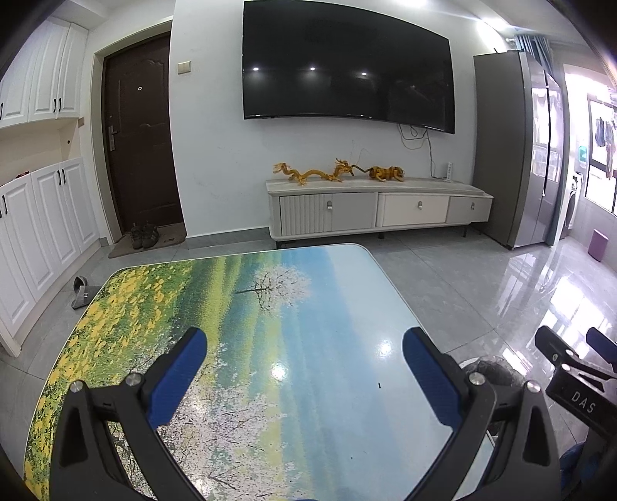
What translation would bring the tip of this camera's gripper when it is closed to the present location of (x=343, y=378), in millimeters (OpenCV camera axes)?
(42, 94, 100)

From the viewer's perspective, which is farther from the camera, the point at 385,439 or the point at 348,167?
the point at 348,167

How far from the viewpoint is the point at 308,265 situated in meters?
0.433

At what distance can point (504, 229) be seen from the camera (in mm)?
1446

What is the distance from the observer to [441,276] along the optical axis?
3.902 ft

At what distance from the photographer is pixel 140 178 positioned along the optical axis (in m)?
1.727

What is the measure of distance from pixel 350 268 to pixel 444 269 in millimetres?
1123

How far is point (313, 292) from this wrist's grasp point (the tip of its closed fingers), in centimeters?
23.7

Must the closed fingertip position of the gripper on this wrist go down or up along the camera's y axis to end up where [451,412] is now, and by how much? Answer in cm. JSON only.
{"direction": "down", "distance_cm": 1.7}

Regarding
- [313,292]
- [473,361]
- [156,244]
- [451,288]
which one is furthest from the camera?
[156,244]

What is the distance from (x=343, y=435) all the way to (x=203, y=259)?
0.417 meters

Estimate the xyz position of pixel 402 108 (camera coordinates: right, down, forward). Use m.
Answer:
(0.665, -1.032, 1.277)

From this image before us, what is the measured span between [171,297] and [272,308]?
18.5 centimetres

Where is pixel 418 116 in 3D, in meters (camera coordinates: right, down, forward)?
(0.804, -1.012, 1.318)

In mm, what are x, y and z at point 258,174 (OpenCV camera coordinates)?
(-296, -538, 1410)

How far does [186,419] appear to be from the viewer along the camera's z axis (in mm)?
179

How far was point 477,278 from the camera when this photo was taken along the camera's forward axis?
114.3 centimetres

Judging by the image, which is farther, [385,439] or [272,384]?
[272,384]

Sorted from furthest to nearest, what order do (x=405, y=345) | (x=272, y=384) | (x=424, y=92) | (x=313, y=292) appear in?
(x=424, y=92) > (x=313, y=292) > (x=272, y=384) > (x=405, y=345)

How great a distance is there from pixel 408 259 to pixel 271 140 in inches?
43.84

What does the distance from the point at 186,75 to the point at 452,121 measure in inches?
75.24

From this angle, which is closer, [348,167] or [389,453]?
[389,453]

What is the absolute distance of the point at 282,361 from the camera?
25.5 centimetres

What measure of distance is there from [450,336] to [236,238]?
1407 millimetres

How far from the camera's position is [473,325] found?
838mm

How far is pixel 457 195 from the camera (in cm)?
142.4

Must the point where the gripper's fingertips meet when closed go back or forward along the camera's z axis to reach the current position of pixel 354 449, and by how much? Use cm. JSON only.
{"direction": "forward", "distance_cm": 2.8}
